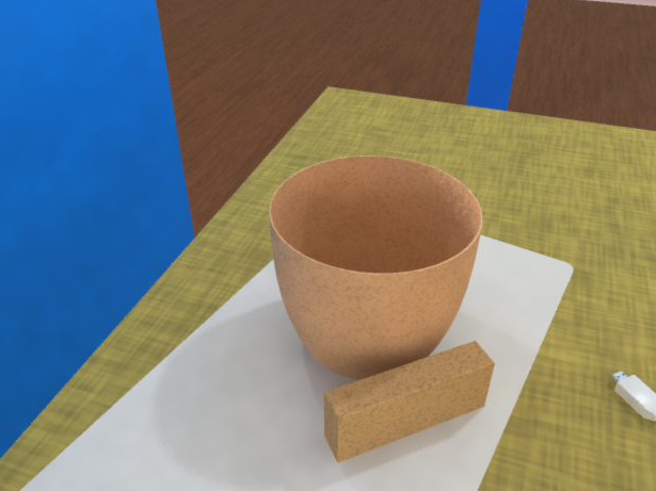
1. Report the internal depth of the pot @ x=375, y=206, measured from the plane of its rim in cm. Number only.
12
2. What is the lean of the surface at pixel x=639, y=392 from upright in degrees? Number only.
89
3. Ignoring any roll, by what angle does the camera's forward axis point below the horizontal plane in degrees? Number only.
37
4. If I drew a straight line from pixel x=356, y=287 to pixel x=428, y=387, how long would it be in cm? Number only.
9
